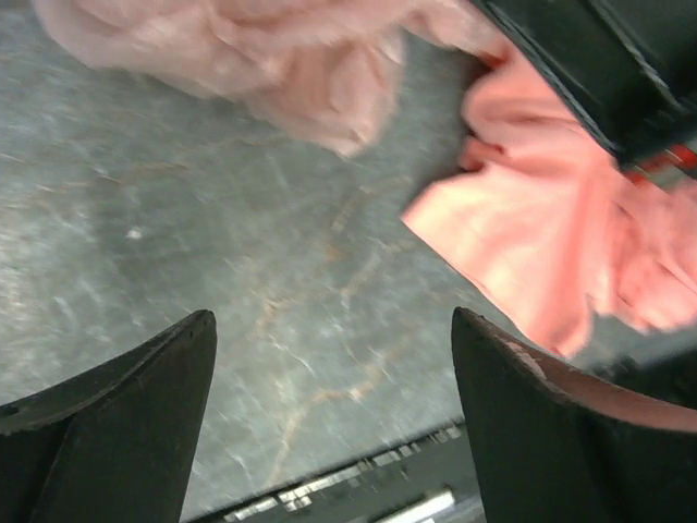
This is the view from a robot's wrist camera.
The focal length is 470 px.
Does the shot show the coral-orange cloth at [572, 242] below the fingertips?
no
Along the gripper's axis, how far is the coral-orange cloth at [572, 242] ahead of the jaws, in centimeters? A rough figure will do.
roughly 16 cm
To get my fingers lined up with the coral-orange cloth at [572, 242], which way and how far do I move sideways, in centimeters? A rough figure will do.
right: 18 cm
